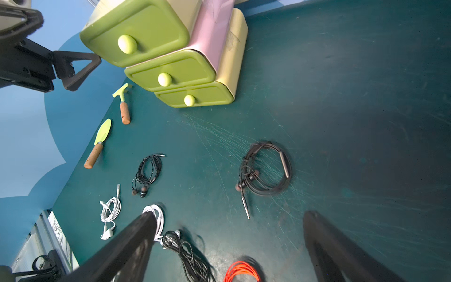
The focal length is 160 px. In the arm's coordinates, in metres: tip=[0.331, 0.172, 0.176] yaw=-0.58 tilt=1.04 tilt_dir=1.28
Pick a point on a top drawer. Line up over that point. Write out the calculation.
Top drawer: at (136, 34)
Where the gripper would land: (277, 226)
Gap right in the picture ≈ -0.130 m
Gap up in the picture ≈ 0.228 m
Picture right, in the arm's axes = (cos(yaw), sin(yaw)) = (cos(-0.58), sin(-0.58)) = (0.836, -0.548)
Picture up, in the arm's axes = (-sin(yaw), cos(yaw)) = (0.548, 0.836)
Move = gap right × picture right + gap up × picture up = -0.130 × (0.836, -0.548) + 0.228 × (0.548, 0.836) = (0.016, 0.262) m
Target = tip + move = (0.331, 0.172) + (0.016, 0.262) = (0.347, 0.434) m
Distance to move = √(0.016² + 0.262²) = 0.262 m
Lined up already (within 0.02 m)? 0.262 ≥ 0.02, so no
